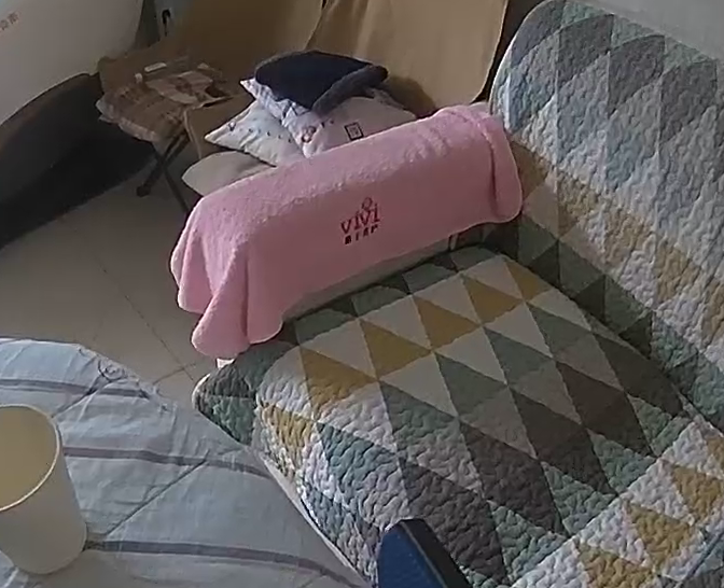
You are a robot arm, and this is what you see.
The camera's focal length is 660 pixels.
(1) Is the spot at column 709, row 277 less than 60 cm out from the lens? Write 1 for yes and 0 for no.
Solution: 0
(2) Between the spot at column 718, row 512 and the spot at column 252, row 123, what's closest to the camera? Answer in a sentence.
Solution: It looks like the spot at column 718, row 512 is nearer.
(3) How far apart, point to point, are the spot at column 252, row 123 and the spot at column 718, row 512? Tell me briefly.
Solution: Around 118.2 cm, point to point.
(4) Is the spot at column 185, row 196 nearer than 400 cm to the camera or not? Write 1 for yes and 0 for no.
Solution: 1
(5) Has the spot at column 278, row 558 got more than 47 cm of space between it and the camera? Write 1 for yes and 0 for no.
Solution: 0
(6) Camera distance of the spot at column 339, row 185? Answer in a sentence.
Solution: I'd estimate 98.7 cm.
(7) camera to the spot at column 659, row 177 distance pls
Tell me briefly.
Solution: Somewhere near 99.1 cm.
